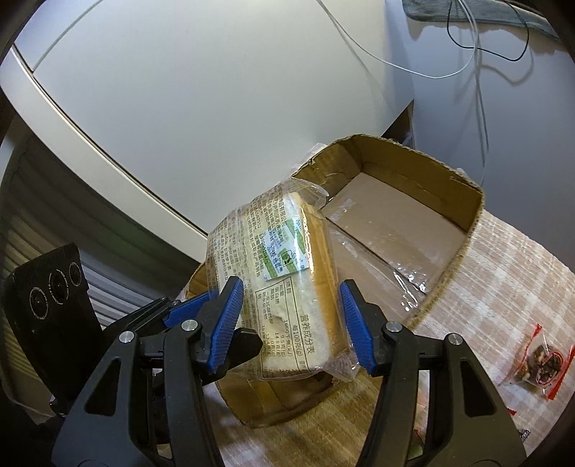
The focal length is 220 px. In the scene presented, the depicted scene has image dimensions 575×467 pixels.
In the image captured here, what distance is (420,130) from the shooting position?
1.866 ft

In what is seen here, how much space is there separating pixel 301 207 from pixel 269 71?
0.249 meters

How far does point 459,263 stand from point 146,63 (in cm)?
39.2

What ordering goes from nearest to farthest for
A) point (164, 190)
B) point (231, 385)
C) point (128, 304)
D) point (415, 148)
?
1. point (231, 385)
2. point (164, 190)
3. point (128, 304)
4. point (415, 148)

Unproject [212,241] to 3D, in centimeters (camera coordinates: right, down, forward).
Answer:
(-5.8, 1.2, 16.2)

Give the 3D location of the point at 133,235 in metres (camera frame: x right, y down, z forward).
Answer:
(-0.309, 0.018, 0.359)

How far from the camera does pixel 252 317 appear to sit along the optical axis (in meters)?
0.120

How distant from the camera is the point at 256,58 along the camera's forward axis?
0.235 m

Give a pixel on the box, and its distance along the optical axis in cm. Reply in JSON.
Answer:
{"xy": [424, 201], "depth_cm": 19.9}

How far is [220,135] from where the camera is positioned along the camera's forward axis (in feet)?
0.875

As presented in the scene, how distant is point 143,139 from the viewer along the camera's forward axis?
0.207 metres

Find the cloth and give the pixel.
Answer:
(503, 272)

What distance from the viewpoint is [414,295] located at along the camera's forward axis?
164mm

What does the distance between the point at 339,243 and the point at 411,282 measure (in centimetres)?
8.8

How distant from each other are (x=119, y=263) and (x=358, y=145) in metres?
0.483

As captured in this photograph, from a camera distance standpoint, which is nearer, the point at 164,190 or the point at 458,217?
the point at 458,217

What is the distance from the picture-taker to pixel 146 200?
23.7 centimetres

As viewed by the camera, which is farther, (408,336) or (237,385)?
(237,385)

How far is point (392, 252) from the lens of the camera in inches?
7.69

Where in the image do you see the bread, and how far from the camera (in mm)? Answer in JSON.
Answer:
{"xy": [280, 287], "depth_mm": 115}
